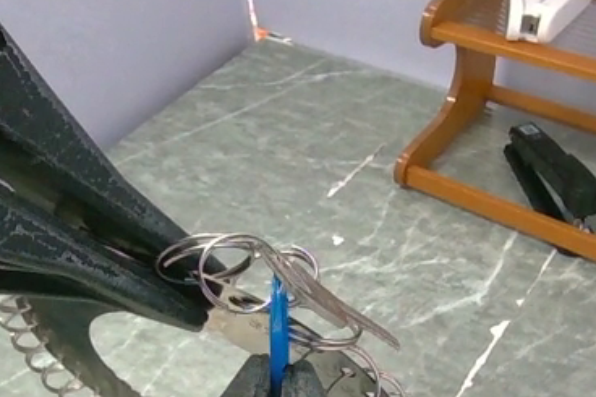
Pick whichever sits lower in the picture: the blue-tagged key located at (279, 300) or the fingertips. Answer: The fingertips
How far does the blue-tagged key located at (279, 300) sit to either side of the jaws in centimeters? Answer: Left by 0.3 cm
